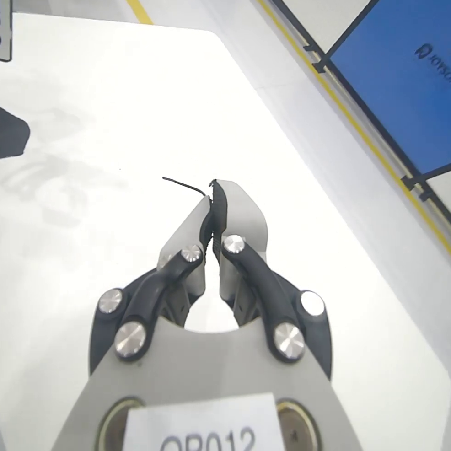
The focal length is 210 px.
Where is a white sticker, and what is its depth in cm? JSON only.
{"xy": [244, 423], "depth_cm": 4.4}
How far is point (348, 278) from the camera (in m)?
0.403
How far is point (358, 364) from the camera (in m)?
0.341
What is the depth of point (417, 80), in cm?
156.4
